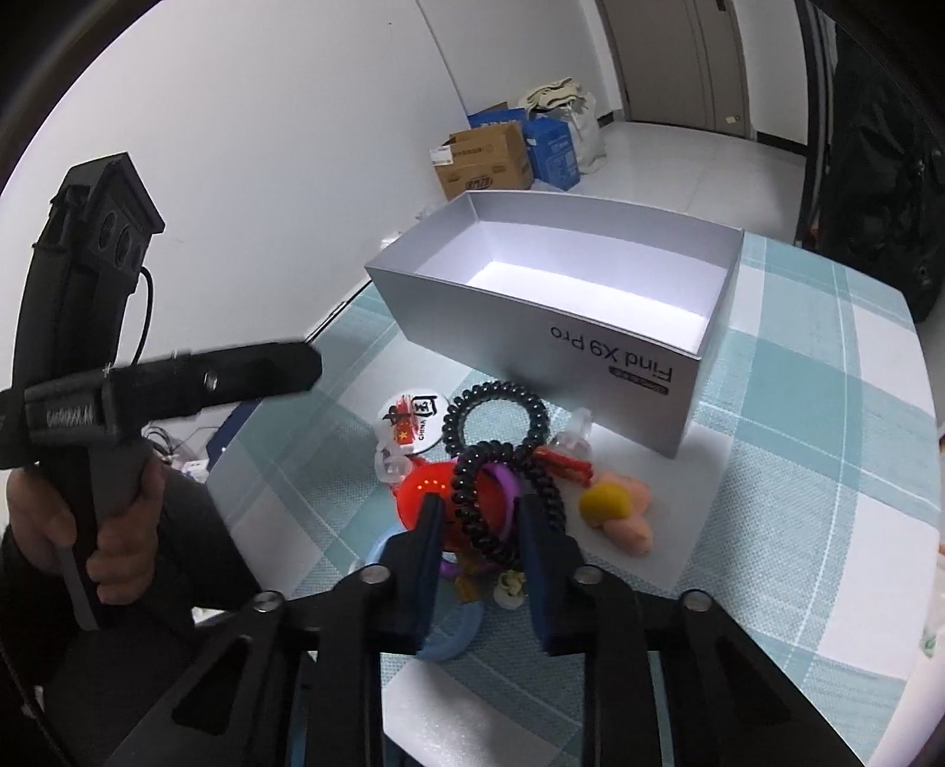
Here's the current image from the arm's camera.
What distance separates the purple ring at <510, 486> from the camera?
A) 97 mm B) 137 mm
B)

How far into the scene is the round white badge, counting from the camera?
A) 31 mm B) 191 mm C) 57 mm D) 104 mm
B)

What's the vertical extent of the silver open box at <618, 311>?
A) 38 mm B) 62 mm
B)

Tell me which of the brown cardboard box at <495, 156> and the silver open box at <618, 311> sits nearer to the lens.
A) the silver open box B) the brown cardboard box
A)

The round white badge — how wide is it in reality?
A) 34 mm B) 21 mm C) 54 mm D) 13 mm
A)

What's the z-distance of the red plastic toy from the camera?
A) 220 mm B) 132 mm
B)

